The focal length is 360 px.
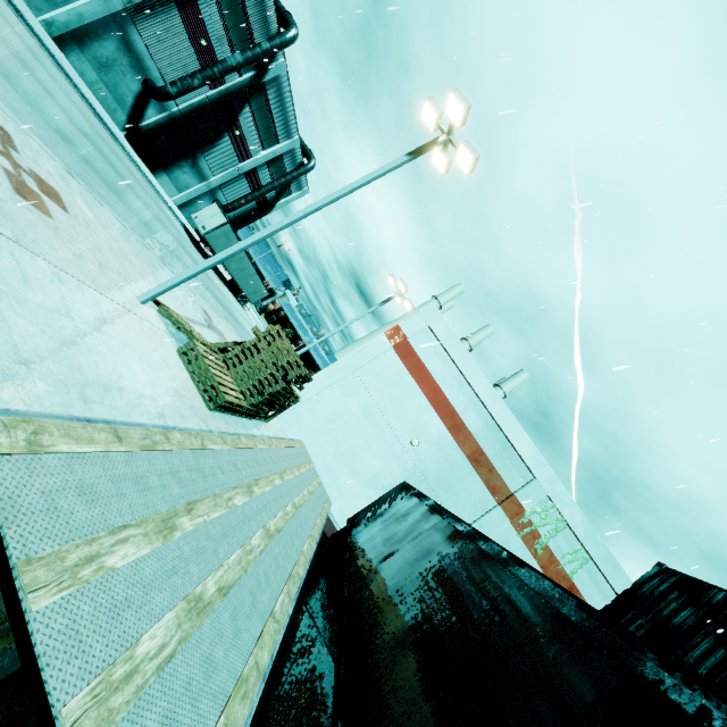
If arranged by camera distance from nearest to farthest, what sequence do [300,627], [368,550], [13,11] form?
1. [300,627]
2. [368,550]
3. [13,11]

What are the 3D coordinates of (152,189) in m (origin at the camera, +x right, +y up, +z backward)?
(-16.87, 13.96, -29.09)

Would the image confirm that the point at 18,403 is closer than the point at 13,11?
Yes

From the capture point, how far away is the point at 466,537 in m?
6.36

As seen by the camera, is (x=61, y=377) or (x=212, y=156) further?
(x=212, y=156)

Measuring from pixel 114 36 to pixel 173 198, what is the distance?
14116 millimetres

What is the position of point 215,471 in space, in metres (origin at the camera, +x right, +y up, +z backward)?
(-1.51, -1.11, -3.71)

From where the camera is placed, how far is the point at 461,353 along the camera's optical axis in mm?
20562

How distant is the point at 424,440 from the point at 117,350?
15.8 metres

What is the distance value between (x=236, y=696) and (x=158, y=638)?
0.82 metres

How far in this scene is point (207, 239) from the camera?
33844mm

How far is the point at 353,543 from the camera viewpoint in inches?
423

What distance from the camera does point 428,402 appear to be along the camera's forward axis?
66.2ft

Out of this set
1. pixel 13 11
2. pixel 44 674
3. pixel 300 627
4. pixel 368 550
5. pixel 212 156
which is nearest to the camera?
pixel 44 674

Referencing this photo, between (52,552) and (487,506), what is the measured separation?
20.3m

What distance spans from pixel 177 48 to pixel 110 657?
121 ft

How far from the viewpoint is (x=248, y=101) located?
3272 cm

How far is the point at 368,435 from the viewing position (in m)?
19.7

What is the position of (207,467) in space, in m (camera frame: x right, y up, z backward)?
(-1.54, -1.02, -3.58)

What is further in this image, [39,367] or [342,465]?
[342,465]

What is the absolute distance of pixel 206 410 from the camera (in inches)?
367

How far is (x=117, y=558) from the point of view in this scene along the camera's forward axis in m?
1.91

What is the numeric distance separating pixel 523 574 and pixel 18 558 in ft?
15.6
